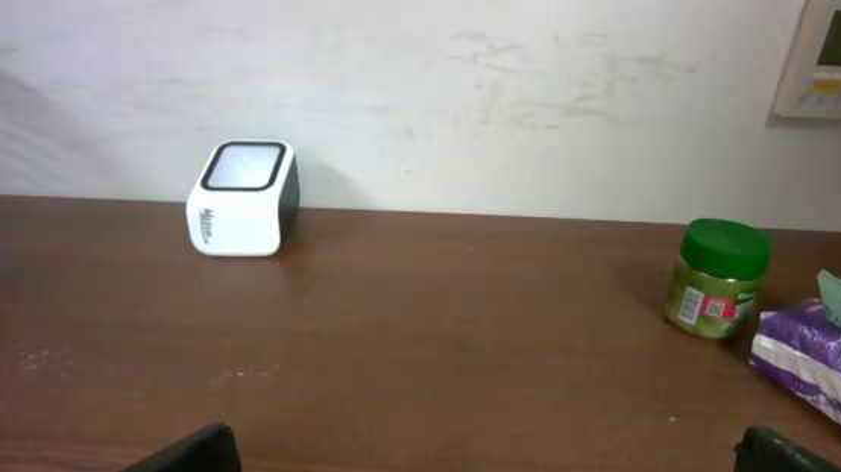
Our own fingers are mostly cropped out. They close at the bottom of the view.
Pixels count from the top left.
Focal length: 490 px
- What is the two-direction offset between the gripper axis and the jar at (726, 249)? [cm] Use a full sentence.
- The in-plane displacement from the gripper axis to the jar at (726, 249) amounts to 18.6 cm right and 7.0 cm down.
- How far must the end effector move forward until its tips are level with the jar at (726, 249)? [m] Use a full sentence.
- Moving straight along its axis, the tool tip reaches the level of the jar at (726, 249) after 0.279 m.
